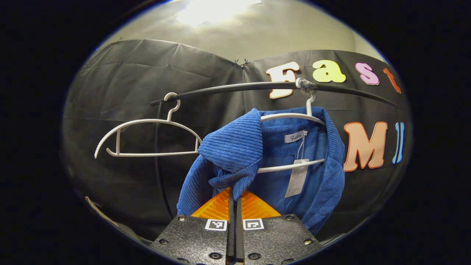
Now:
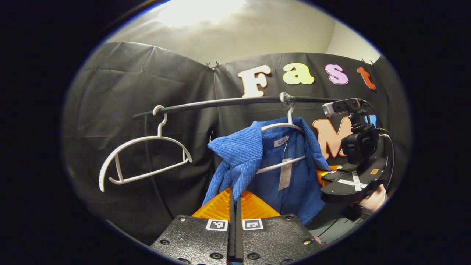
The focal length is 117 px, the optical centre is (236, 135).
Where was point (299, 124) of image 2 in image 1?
[321, 116]
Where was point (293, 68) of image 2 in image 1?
[323, 65]
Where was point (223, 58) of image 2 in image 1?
[251, 56]
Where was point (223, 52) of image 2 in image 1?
[251, 51]
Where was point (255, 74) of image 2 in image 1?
[283, 71]
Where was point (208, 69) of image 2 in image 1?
[236, 66]
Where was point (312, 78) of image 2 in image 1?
[344, 76]
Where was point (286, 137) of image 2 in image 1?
[303, 132]
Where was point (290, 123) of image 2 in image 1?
[308, 115]
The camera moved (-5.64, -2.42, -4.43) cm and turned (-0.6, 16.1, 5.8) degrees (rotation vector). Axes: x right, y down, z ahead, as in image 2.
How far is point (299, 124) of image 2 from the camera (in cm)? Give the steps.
Same point in image 1: (321, 116)
Lens distortion: too large to triangulate
Depth by eye ≈ 26.4 cm
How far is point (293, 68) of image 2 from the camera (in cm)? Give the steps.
Same point in image 1: (323, 65)
Lens distortion: too large to triangulate
Depth by eye ≈ 65.3 cm
